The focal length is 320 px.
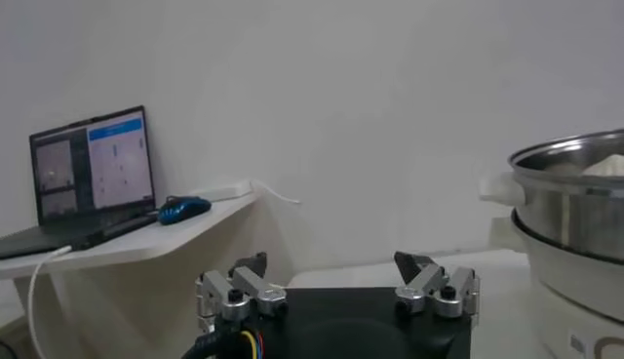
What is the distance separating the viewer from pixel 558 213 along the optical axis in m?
0.287

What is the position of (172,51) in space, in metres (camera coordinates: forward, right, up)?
(0.716, -0.322, 0.295)

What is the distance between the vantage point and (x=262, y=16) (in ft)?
2.180

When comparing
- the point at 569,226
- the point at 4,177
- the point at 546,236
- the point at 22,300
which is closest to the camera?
the point at 569,226

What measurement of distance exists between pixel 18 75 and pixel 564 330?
1193 millimetres

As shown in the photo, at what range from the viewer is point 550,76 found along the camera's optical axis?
577 mm

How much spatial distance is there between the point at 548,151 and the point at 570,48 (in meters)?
0.283

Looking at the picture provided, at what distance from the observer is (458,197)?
64.5 cm

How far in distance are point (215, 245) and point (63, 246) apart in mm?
328

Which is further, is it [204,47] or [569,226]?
[204,47]

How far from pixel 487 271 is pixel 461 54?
40.5 centimetres

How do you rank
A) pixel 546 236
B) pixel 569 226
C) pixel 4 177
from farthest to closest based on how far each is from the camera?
pixel 4 177
pixel 546 236
pixel 569 226

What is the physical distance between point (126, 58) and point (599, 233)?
89.1 cm

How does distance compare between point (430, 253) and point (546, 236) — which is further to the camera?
point (430, 253)

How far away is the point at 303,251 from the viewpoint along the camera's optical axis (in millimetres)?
733

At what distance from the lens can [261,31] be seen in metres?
0.670

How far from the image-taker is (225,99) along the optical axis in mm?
707

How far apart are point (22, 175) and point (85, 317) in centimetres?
42.4

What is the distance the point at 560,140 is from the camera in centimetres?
42.9

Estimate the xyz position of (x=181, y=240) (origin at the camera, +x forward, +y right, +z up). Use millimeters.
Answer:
(437, -182, -79)

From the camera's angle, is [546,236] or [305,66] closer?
[546,236]

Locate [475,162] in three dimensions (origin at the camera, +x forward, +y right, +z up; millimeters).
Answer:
(627, 315, 39)

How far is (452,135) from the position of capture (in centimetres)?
62.7
